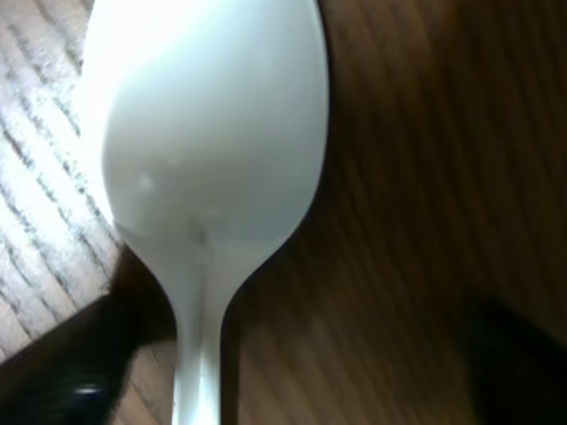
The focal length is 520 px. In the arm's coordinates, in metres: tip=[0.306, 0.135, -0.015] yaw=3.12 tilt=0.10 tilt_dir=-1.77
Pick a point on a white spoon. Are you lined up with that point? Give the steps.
White spoon: at (206, 111)
Spot straight below the gripper: (286, 318)
Offset right in the image ≈ -0.013 m
Offset up in the image ≈ 0.042 m
Image right, in the arm's axes = (cos(yaw), sin(yaw)) = (cos(3.12), sin(3.12)) = (-1.000, 0.022)
Image up, in the arm's axes = (-sin(yaw), cos(yaw)) = (-0.022, -1.000)
Move = offset right · image right + offset up · image up = -0.013 · (-1.000, 0.022) + 0.042 · (-0.022, -1.000) = (0.012, -0.042) m
New position = tip + move = (0.306, 0.135) + (0.012, -0.042) = (0.318, 0.093) m
Length of the move = √(0.012² + (-0.042)²) = 0.044 m
Lined up (within 0.02 m)? 0.044 ≥ 0.02, so no
